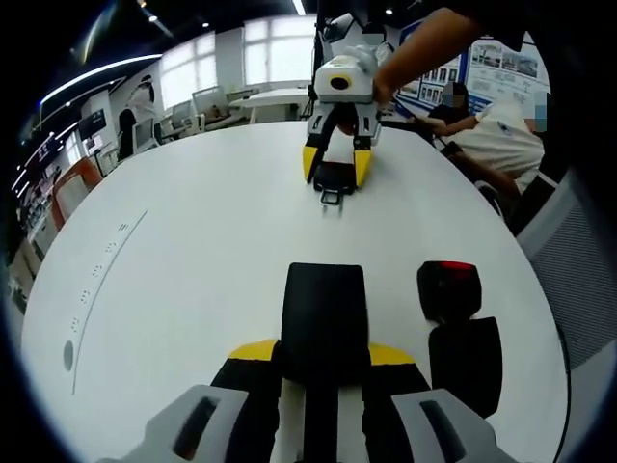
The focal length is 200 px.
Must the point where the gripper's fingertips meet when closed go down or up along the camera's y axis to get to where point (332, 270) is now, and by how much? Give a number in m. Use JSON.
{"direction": "up", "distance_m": 0.045}

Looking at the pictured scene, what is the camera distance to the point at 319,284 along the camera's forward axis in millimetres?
115

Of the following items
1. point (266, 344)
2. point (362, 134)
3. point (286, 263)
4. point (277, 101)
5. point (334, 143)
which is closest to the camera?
point (266, 344)

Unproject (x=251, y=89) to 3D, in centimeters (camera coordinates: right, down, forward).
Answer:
(-127.8, -307.6, 292.3)

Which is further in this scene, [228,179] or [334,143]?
[334,143]

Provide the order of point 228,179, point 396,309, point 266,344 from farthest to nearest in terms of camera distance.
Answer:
1. point 228,179
2. point 396,309
3. point 266,344

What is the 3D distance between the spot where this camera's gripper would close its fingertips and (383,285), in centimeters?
7.3

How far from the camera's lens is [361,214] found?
0.222m

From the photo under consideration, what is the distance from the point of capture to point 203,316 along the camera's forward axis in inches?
5.25

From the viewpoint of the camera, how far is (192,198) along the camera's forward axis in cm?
24.1

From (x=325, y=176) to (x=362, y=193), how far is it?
0.053 meters

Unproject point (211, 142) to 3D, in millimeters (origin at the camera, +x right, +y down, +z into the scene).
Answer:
(-271, -272, 423)

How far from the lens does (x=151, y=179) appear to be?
298 millimetres

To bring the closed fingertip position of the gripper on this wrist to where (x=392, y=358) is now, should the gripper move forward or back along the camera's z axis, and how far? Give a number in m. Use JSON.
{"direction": "back", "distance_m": 0.031}

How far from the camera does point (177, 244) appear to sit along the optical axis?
182 mm

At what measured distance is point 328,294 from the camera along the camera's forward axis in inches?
4.39

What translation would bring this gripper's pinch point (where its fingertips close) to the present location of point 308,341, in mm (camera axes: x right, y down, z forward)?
(-8, -11, -19)

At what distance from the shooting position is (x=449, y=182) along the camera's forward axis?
306 millimetres

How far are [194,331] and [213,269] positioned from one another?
0.193 ft

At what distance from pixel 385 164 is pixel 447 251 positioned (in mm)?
206

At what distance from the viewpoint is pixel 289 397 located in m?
0.100

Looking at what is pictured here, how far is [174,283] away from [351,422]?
17.9 centimetres

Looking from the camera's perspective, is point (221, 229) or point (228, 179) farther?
point (228, 179)

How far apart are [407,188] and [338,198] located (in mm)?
116

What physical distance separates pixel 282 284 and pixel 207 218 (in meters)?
0.130

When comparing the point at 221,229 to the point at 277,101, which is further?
the point at 277,101

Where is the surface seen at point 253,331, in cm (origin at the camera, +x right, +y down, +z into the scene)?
(-4.5, 5.8, 13.0)
